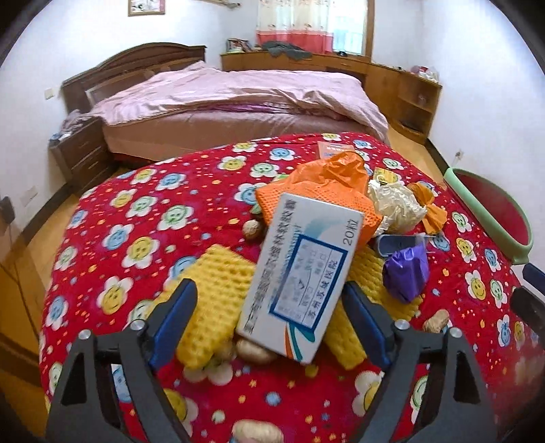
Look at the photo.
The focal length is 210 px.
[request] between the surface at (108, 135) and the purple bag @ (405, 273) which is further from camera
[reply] surface at (108, 135)
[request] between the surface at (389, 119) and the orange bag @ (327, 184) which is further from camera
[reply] surface at (389, 119)
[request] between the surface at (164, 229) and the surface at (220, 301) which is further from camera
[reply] surface at (164, 229)
